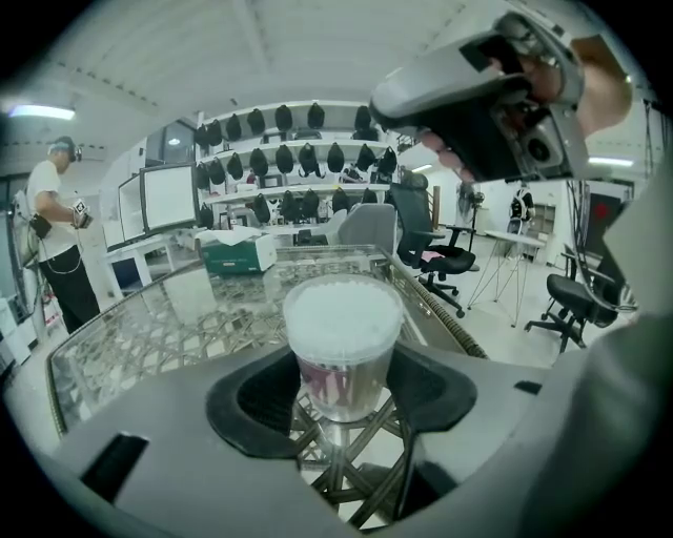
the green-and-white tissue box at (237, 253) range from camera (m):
0.31
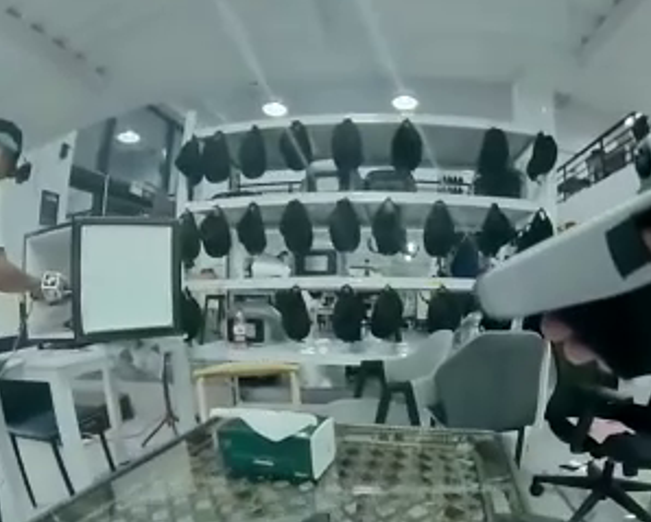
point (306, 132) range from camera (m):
1.77
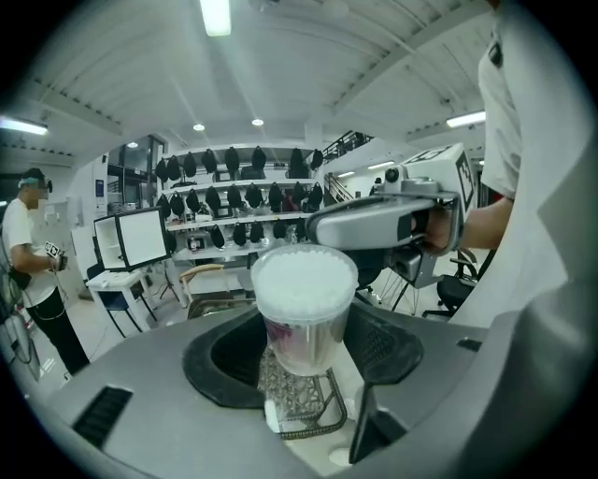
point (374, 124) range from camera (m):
2.18
